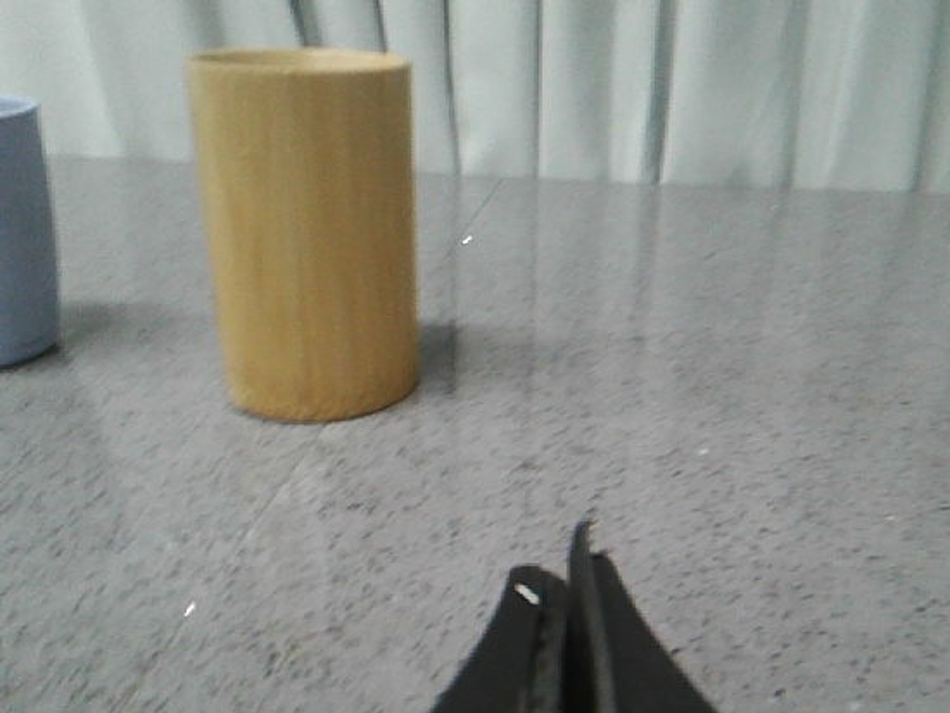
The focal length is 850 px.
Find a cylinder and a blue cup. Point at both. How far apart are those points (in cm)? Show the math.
Cylinder: at (304, 232), depth: about 30.5 cm
Blue cup: at (26, 228), depth: about 36.2 cm
Offset in the image plane: about 13.3 cm
Depth offset = 36.2 - 30.5 = 5.7 cm
Straight-line distance = sqrt(offset in the image plane^2 + depth offset^2) = sqrt(13.3^2 + 5.7^2) = 14.5 cm
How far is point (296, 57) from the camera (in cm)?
34.8
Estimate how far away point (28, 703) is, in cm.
20.9
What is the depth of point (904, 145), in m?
0.71
